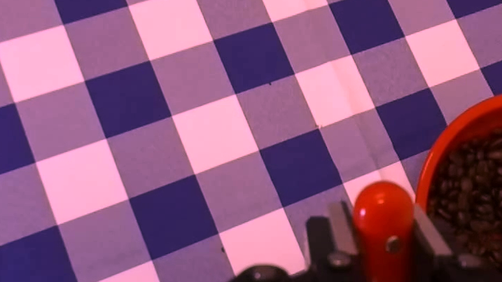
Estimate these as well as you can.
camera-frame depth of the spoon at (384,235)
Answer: ~14.8 centimeters
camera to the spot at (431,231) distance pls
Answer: ~14.3 centimeters
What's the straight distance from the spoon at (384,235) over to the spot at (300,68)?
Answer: ~21.9 centimeters
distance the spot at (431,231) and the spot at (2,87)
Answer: ~28.2 centimeters
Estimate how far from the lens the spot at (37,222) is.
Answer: ~30.9 centimeters
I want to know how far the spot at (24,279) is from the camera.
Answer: ~29.9 centimeters
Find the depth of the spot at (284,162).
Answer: ~33.5 centimeters
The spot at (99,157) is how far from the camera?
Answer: ~32.3 centimeters
